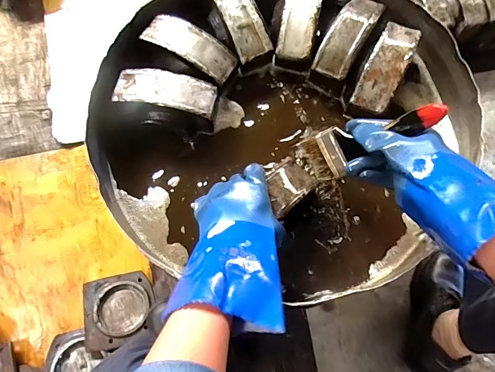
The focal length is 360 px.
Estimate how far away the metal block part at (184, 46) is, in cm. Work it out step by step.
Endpoints: (150, 22), (233, 70)
Real size ≈ 15.8 cm
Apparent size = √((233 − 150)² + (70 − 22)²) = 96 px
Depth = focal length × real size / apparent size = 360 × 15.8 / 96 = 59.2 cm
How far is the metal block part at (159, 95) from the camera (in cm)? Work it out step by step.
Endpoints: (117, 81), (216, 99)
Real size ≈ 15.9 cm
Apparent size = √((216 − 117)² + (99 − 81)²) = 101 px
Depth = focal length × real size / apparent size = 360 × 15.9 / 101 = 56.7 cm
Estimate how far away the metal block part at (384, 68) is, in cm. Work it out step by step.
Endpoints: (405, 26), (363, 110)
Real size ≈ 14.8 cm
Apparent size = √((405 − 363)² + (110 − 26)²) = 94 px
Depth = focal length × real size / apparent size = 360 × 14.8 / 94 = 56.7 cm
